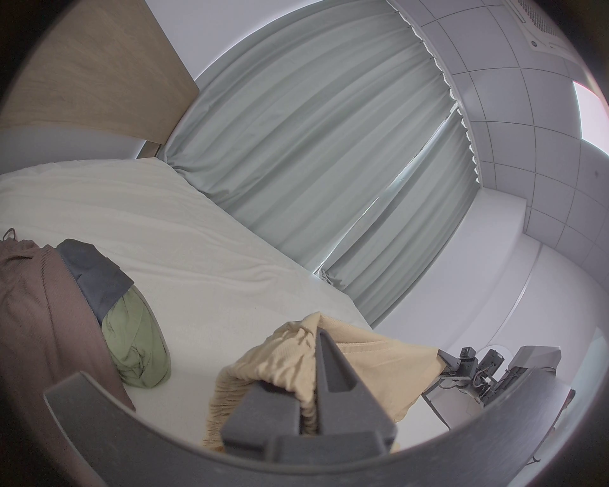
What's the distance from my viewpoint to the spot at [317, 183]? Round it. 1.1 m
Find the distance between the spot at [434, 207] and the camera. Round it. 1.5 m
depth from camera for the spot at [367, 227]
Round it. 1.4 m
Checking: how far is the spot at [442, 242] from my camera right now? Round it. 1.8 m
